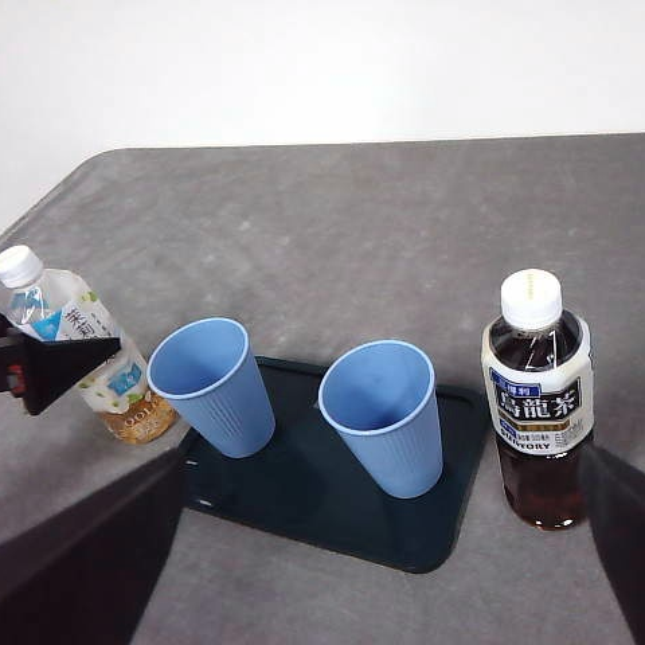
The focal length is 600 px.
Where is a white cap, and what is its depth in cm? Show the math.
Pixel: (531, 303)
Edges: (501, 299), (561, 299)
Apparent size = 561 - 501 = 60 px
Real size ~ 2.9 cm
Depth = focal length * real size / apparent size = 600 * 2.9 / 60 = 29.0 cm
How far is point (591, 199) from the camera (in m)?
0.674
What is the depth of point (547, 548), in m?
0.425
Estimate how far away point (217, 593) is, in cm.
45.5
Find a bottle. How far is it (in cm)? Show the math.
Pixel: (538, 363)
Edges: (489, 400), (591, 397)
Apparent size = sqrt((591 - 489)**2 + (400 - 397)**2) = 102 px
Real size ~ 5.7 cm
Depth = focal length * real size / apparent size = 600 * 5.7 / 102 = 33.5 cm
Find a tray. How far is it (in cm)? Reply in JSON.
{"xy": [301, 489], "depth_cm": 49.7}
